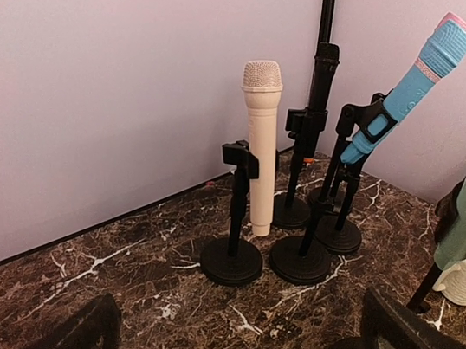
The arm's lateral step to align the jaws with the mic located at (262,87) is 0.029 m to the right.
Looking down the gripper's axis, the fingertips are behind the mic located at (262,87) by 0.266 m.
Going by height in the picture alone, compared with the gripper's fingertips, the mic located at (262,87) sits higher.
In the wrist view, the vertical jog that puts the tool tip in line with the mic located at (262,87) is 0.025 m up.
